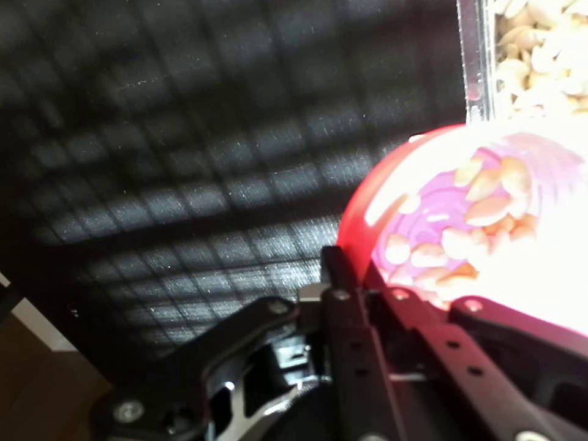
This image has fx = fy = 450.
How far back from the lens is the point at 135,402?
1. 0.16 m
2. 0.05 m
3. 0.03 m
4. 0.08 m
4
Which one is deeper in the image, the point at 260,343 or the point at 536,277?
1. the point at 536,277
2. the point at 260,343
1
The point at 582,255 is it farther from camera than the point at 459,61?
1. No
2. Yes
1
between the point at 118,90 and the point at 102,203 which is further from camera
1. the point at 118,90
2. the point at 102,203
2
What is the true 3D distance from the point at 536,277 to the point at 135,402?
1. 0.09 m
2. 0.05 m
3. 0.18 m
3
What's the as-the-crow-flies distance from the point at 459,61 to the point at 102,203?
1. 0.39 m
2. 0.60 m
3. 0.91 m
1
